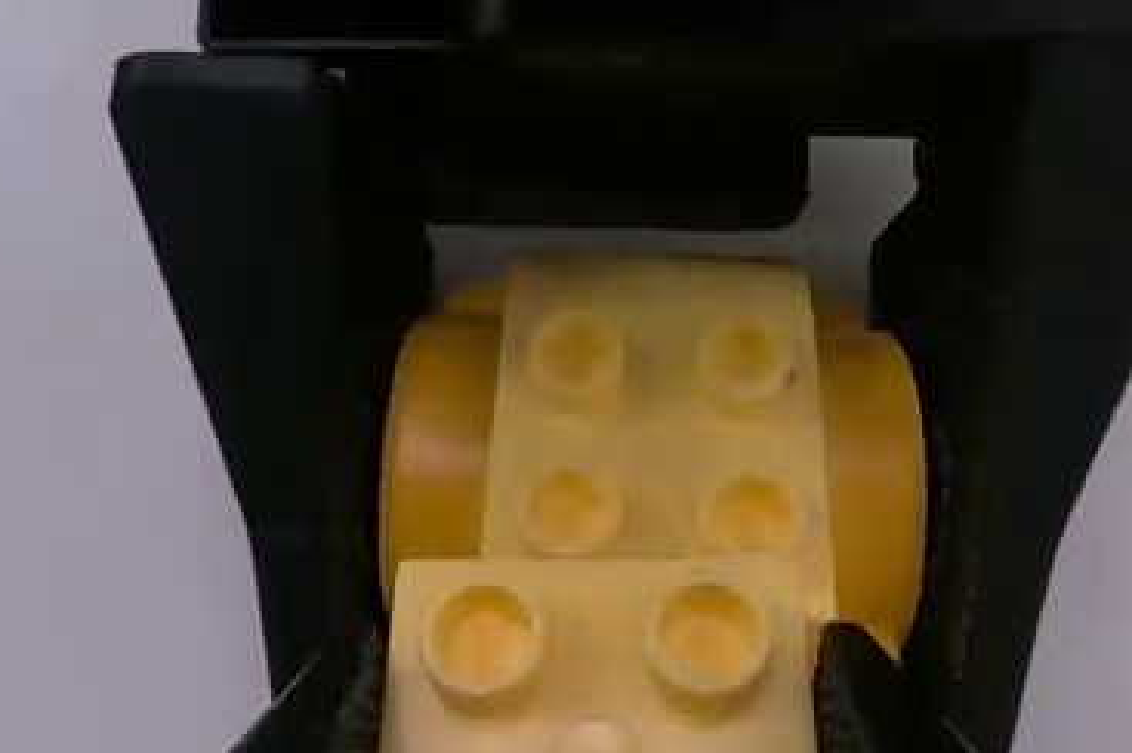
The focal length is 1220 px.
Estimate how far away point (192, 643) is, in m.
0.143
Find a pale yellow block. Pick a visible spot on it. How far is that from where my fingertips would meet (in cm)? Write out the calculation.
Where the fingertips would meet: at (604, 698), depth ≈ 9.5 cm
Pale yellow block: at (658, 433), depth ≈ 11.0 cm
Forward = object depth − fingertip depth = 11.0 − 9.5 = 1.5 cm
Right of the fingertips ≈ 0.5 cm
Down from the fingertips ≈ -1.9 cm
Distance = √(forward² + right² + down²) = √(1.5² + 0.5² + (-1.9)²) = 2.5 cm
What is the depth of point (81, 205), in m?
0.183
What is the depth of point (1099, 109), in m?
0.099
